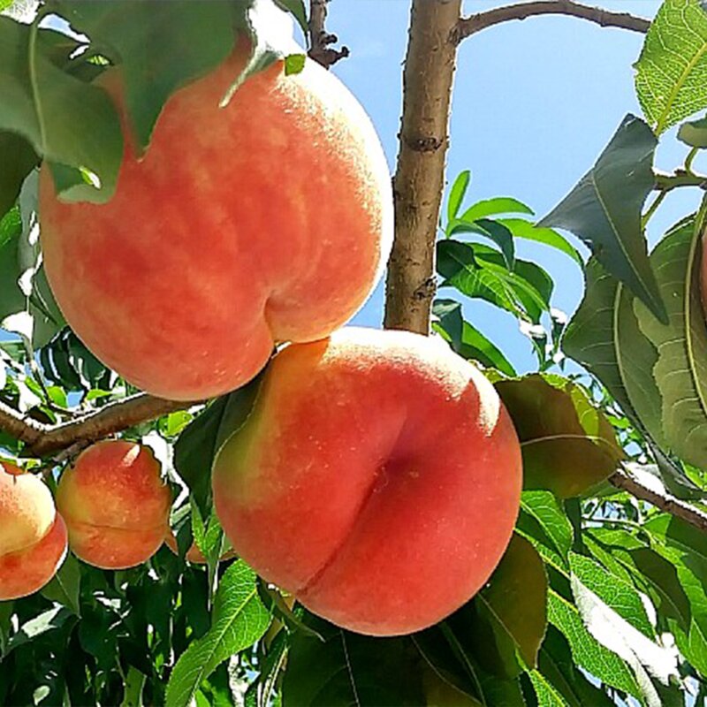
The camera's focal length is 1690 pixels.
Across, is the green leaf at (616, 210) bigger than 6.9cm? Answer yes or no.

no

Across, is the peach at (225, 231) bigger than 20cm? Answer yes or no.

no

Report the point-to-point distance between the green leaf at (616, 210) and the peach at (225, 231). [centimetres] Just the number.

11.4

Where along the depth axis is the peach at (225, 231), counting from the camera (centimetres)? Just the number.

40.3

